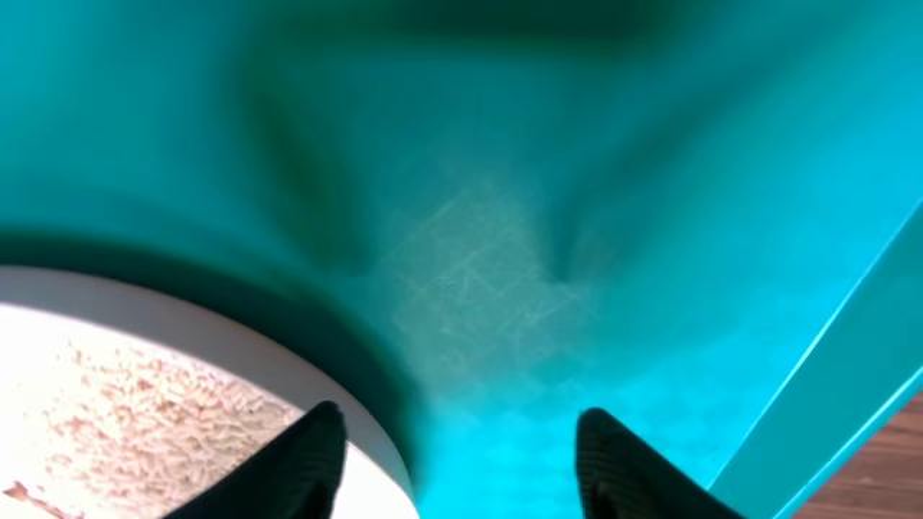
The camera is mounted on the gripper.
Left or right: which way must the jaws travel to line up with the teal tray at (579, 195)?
Right.
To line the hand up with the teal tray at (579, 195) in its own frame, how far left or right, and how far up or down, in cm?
Right by 2.5 centimetres; up by 4.2 centimetres.
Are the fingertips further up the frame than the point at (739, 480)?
Yes.
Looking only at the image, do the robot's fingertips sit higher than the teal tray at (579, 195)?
No.
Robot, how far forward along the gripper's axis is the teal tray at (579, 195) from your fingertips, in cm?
2.3 centimetres.
